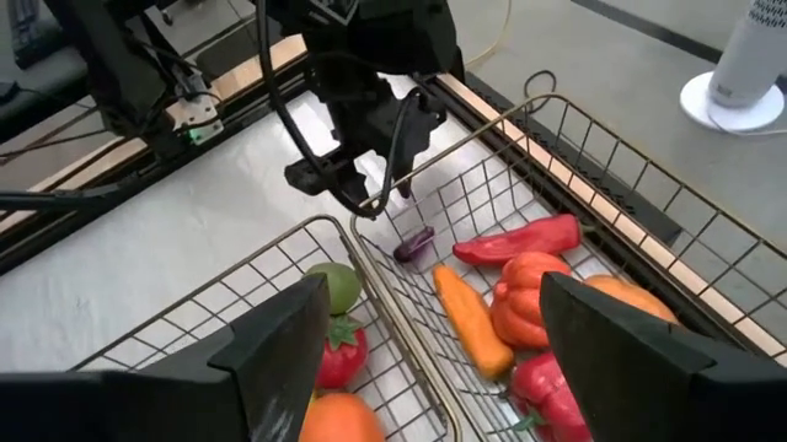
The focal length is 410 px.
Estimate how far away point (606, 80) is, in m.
1.654
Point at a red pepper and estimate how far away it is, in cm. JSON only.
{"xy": [550, 235], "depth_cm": 38.2}
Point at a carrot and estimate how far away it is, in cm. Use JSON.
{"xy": [490, 354], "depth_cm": 34.9}
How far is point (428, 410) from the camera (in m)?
0.366
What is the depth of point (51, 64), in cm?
82.4
